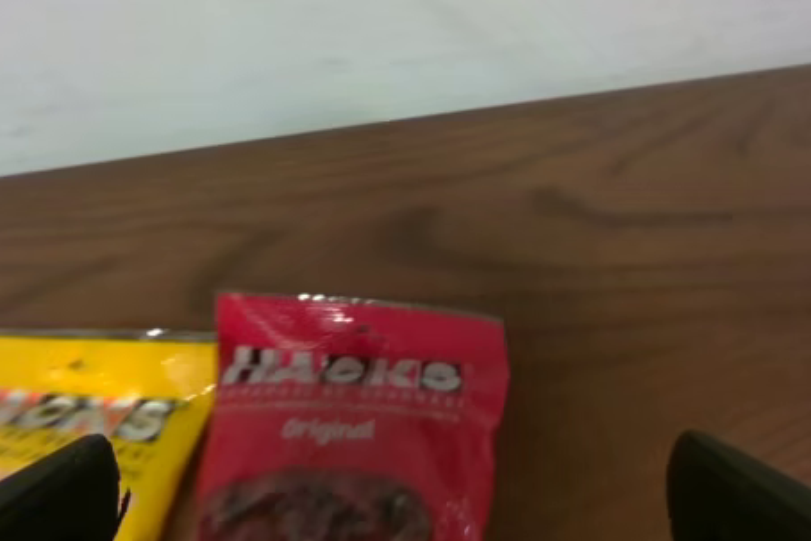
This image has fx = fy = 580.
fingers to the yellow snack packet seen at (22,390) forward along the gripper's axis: 9.5 cm
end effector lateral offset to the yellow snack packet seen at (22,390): 12.9 cm left
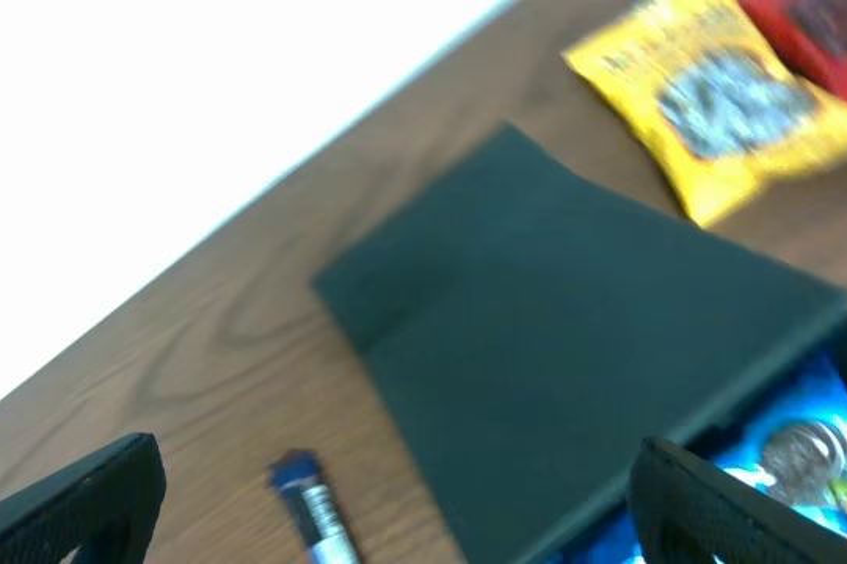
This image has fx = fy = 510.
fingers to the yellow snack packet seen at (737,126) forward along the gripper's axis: 25.0 cm
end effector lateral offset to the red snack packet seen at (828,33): 27.3 cm right
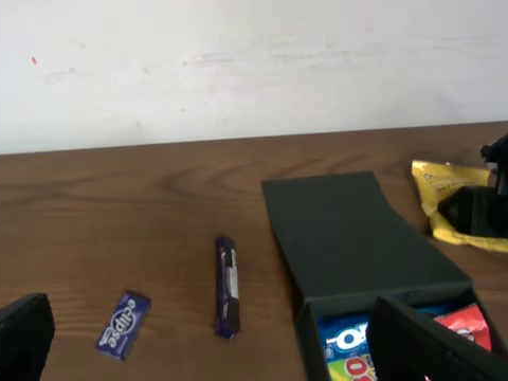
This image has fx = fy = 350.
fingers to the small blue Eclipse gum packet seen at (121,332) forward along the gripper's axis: 23.6 cm
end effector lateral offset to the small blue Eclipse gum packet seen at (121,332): 10.8 cm left
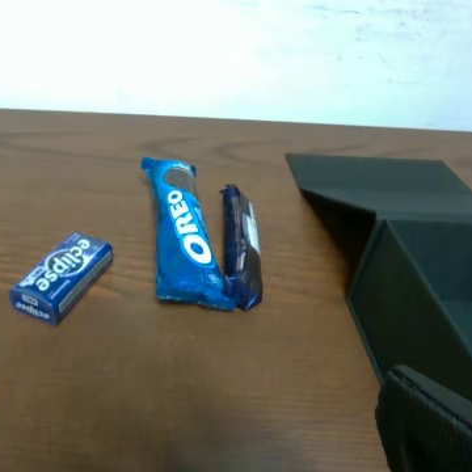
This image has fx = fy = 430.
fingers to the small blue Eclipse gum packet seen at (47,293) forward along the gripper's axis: 17.5 cm
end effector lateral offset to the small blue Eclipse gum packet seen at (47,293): 9.1 cm left
